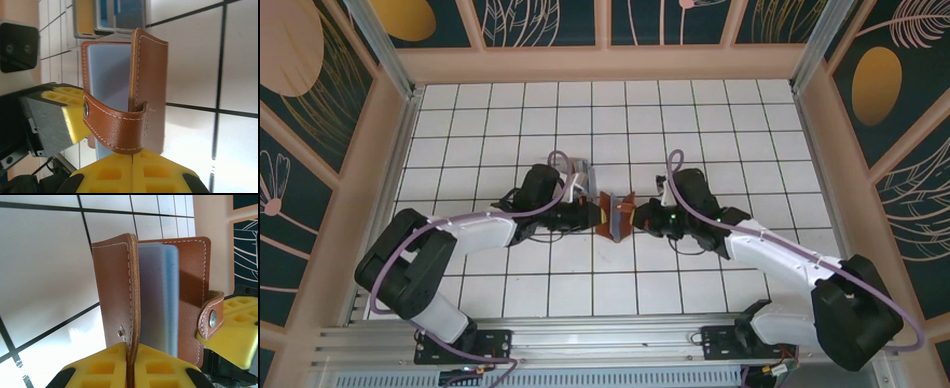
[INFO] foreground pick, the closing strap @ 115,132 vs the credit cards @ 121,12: The closing strap.
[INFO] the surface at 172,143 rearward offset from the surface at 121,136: 11.9 centimeters.
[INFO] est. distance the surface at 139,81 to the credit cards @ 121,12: 14.4 centimeters.
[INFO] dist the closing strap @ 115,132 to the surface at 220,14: 15.0 centimeters.
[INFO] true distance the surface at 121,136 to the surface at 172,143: 13.6 centimeters.
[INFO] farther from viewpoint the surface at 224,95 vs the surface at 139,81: The surface at 224,95.
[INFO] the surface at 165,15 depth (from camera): 19.0 centimeters.
